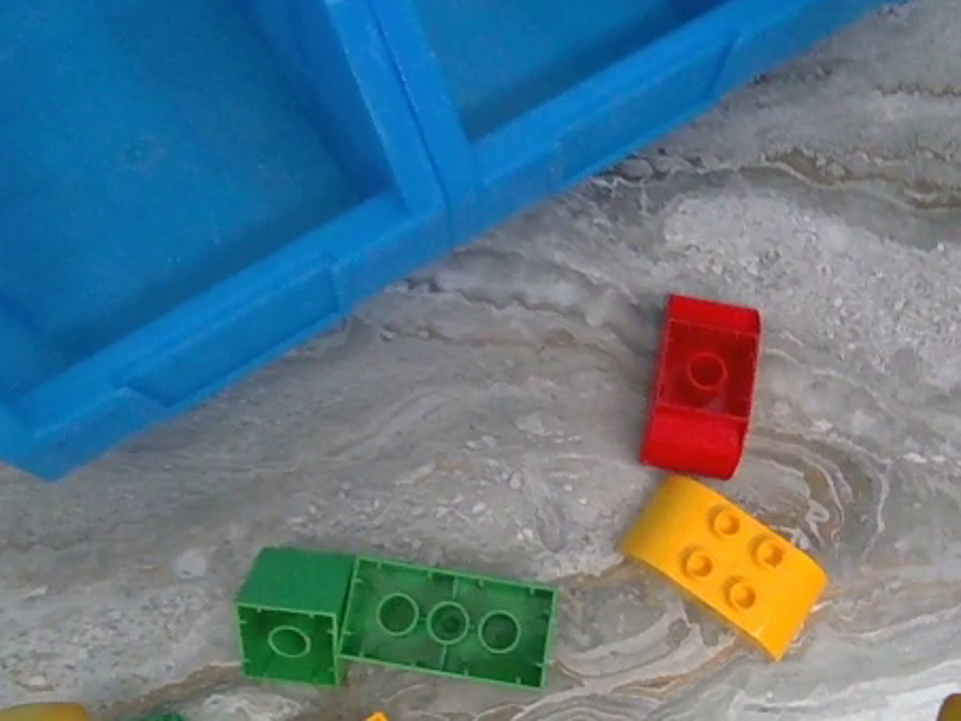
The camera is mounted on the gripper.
Estimate the width of the yellow lego at pixel (692, 537): is it below 1.5cm?
[A] No [B] Yes
=> [A] No
To get the red lego at pixel (711, 341) to the horizontal middle of the wrist-camera image, which way does it need to be moved sideways?
[A] left [B] right
=> [A] left
As the frame is displayed, does the red lego at pixel (711, 341) sit down or up from the yellow lego at pixel (692, 537)?
[A] up [B] down
=> [A] up
Assess: is the red lego at pixel (711, 341) too wide for a finger spread of 6.9cm?
[A] Yes [B] No
=> [B] No
Which way sideways should the yellow lego at pixel (692, 537) move so that it sits halfway across the photo horizontally?
[A] left [B] right
=> [A] left
